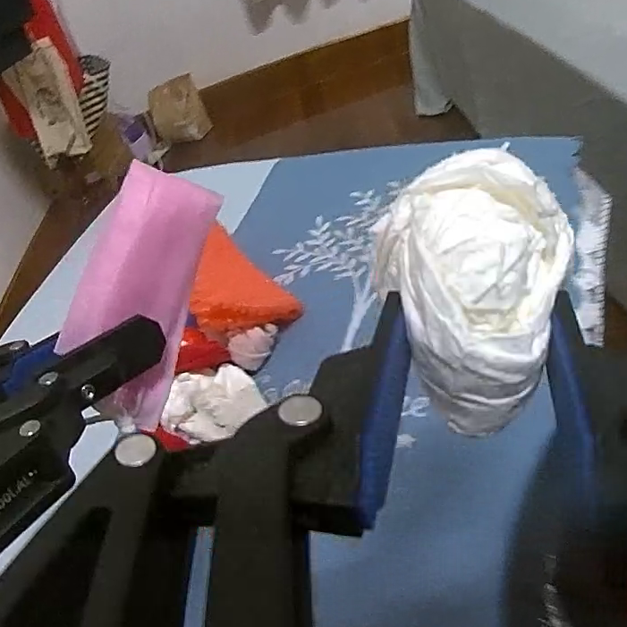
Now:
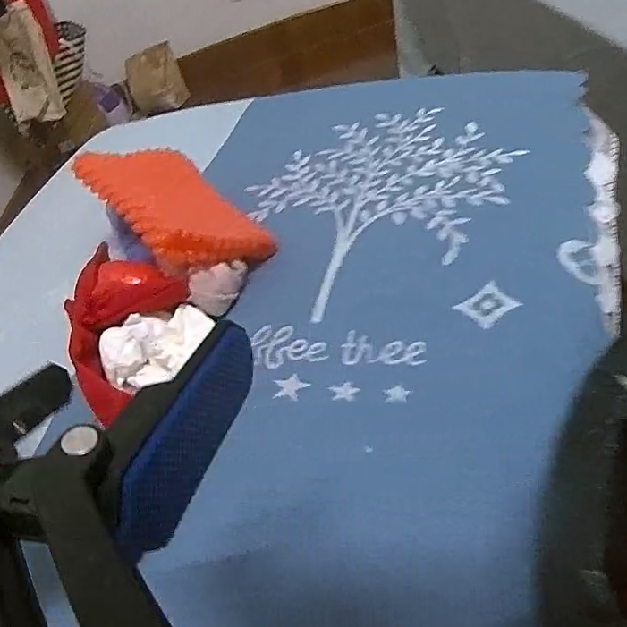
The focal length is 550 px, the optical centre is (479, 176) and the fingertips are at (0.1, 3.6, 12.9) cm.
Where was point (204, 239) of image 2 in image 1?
[242, 309]
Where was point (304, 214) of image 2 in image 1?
[325, 279]
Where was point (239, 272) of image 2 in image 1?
[270, 333]
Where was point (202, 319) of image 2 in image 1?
[241, 376]
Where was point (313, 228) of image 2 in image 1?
[334, 292]
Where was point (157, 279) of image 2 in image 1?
[202, 343]
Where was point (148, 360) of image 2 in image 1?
[196, 410]
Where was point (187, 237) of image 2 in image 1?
[227, 308]
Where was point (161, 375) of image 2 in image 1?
[207, 420]
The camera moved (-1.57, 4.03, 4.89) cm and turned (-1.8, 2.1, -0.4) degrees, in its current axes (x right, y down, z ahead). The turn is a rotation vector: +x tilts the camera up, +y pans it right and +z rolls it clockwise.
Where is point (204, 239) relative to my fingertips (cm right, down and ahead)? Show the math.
Match in image 1: (242, 309)
Lens distortion: too large to triangulate
Depth ≈ 28.1 cm
Right of the camera ≈ -15.6 cm
Down from the camera ≈ 3.6 cm
Offset = (right, down, depth) − fingertips = (-15.6, 3.6, 28.1) − (0.1, 3.6, 12.9) = (-15.7, 0.0, 15.2) cm
Is that point where the fingertips would close? no
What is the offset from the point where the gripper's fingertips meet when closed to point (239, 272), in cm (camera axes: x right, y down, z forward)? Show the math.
Match in image 1: (270, 333)
Lens distortion: too large to triangulate
Depth ≈ 30.5 cm
Right of the camera ≈ -14.5 cm
Down from the camera ≈ 5.8 cm
Offset = (right, down, depth) − fingertips = (-14.5, 5.8, 30.5) − (0.1, 3.6, 12.9) = (-14.6, 2.2, 17.6) cm
Is that point where the fingertips would close? no
